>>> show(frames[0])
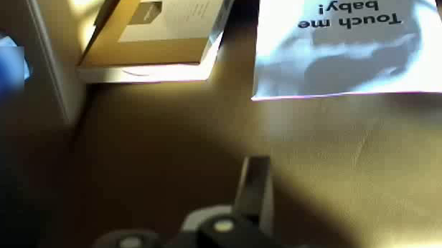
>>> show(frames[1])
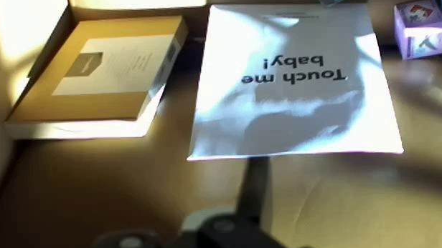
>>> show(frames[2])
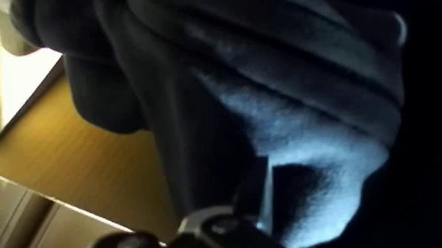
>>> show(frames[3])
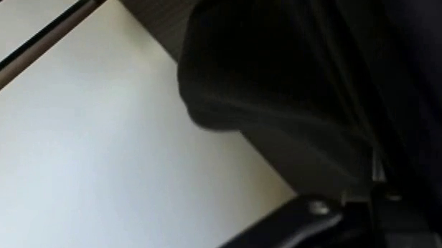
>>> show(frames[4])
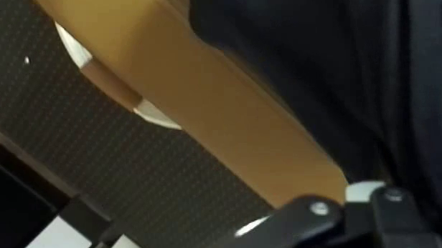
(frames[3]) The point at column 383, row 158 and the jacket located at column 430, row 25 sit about 4 cm from each other.
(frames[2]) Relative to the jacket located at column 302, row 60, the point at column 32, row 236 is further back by 31 cm.
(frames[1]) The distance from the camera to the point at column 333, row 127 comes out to 58 cm.
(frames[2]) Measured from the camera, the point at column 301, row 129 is 17 cm away.
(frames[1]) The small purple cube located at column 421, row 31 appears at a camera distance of 73 cm.
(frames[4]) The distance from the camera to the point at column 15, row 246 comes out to 148 cm.
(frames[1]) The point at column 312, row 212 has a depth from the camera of 54 cm.
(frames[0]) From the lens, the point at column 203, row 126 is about 62 cm away.
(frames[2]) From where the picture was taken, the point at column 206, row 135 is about 17 cm away.
